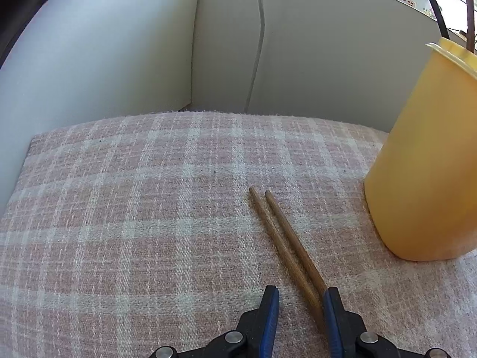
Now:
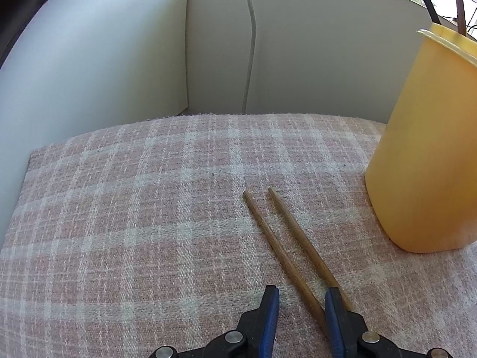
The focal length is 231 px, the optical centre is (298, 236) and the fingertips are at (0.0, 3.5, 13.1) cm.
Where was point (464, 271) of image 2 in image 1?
[457, 281]
